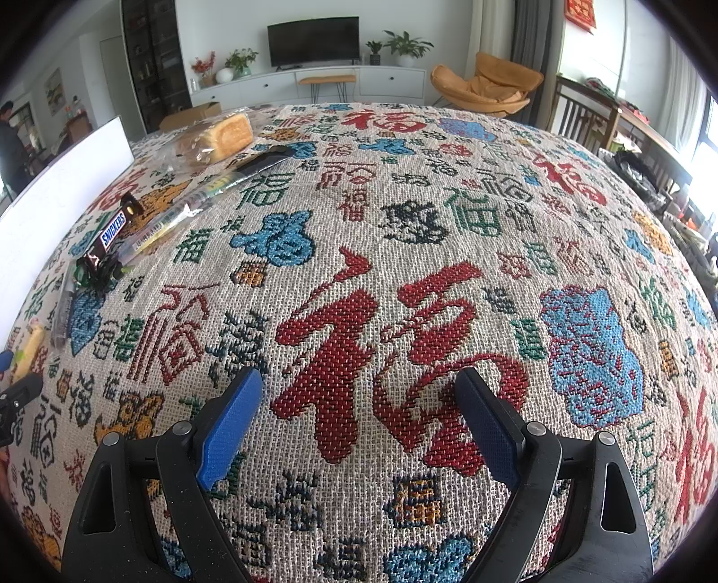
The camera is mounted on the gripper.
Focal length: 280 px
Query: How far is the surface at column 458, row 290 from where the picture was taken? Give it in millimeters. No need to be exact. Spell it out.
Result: One hundred forty-six millimetres
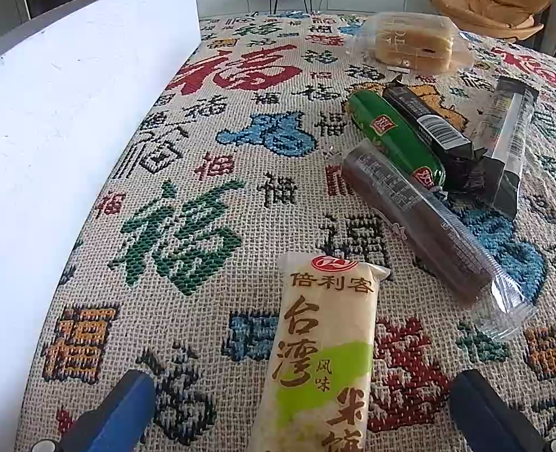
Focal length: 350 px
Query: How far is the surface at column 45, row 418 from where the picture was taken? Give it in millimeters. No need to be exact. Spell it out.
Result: Ninety-six millimetres
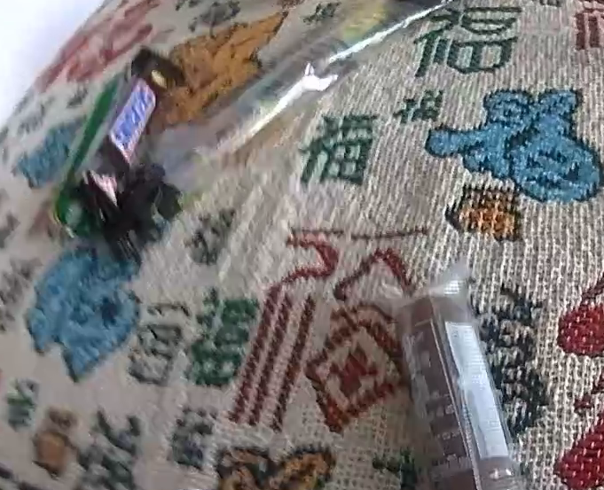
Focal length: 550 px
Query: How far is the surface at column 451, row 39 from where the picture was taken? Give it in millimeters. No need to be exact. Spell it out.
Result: Two hundred twenty-three millimetres
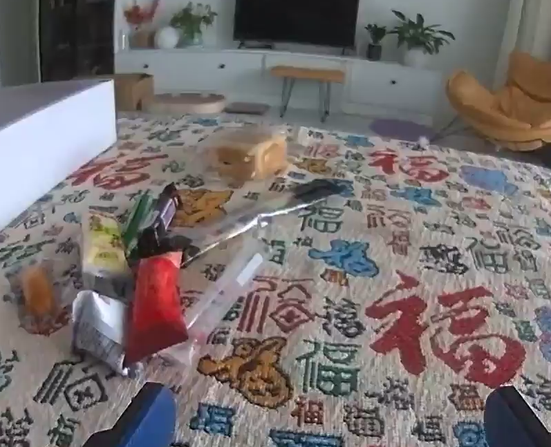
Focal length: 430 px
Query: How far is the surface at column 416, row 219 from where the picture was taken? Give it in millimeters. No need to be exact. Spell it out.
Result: Four hundred forty-three millimetres
